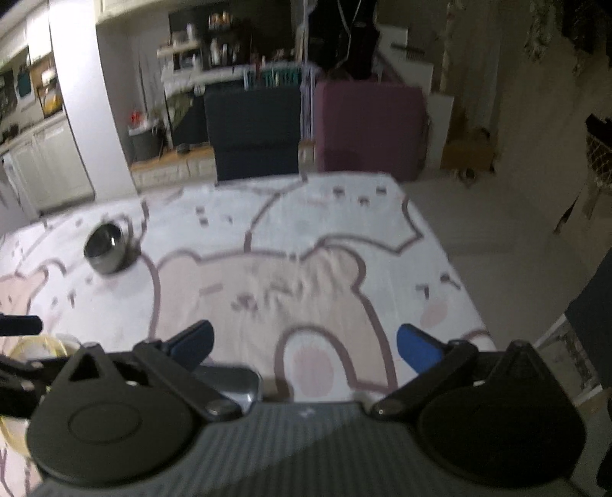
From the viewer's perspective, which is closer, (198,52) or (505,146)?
(198,52)

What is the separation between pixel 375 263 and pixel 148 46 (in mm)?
2531

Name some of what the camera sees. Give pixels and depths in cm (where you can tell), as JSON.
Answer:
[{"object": "yellow-rimmed plate", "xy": [34, 350]}, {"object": "bear-print cloth", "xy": [267, 275], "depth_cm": 40.7}]

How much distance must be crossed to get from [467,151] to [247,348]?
2641mm

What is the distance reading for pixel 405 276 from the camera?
0.397 m

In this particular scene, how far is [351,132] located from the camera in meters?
1.733

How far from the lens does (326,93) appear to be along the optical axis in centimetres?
152.7

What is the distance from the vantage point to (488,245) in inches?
61.61

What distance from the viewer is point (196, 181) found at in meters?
2.099

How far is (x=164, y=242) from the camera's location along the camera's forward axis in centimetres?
46.8

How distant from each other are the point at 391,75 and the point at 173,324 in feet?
6.832

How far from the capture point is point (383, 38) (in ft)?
4.752

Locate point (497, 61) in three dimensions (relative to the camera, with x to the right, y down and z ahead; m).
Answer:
(1.857, -1.924, 1.763)

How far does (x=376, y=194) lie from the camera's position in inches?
21.63

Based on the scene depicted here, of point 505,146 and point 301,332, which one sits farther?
point 505,146

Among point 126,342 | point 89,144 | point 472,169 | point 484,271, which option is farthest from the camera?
point 472,169

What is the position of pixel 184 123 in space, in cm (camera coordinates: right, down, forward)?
(-91.8, -103.0, 183.7)

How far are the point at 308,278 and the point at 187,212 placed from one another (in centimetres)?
29.5
